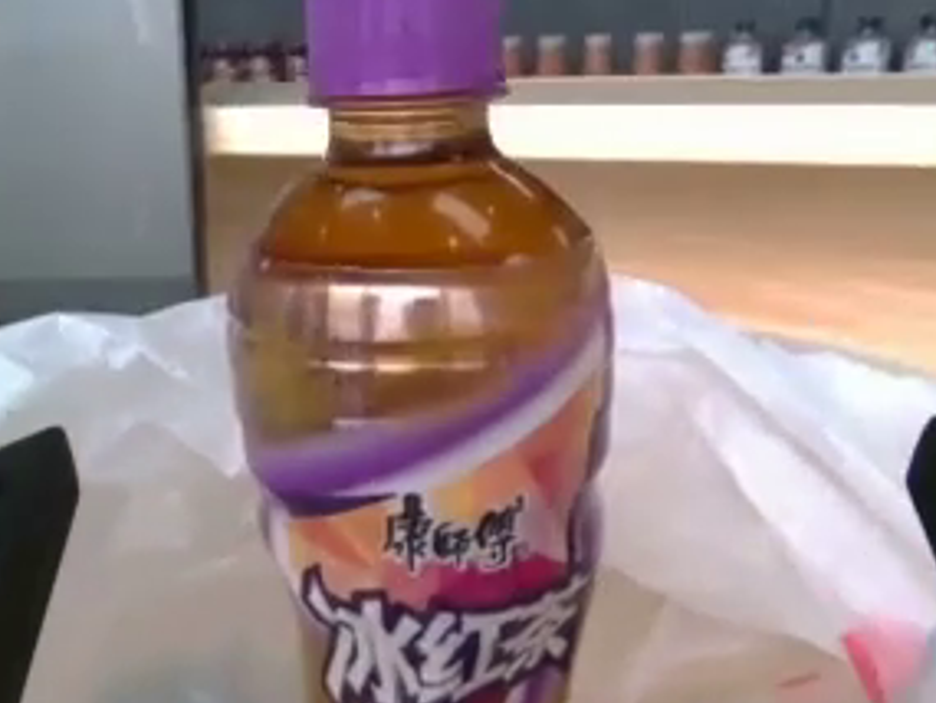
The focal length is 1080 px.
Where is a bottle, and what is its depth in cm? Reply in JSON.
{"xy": [422, 287], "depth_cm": 15.7}
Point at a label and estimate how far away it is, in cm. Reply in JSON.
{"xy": [431, 517], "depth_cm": 16.3}
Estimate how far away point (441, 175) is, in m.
0.161
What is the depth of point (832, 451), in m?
0.260
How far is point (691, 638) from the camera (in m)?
0.303
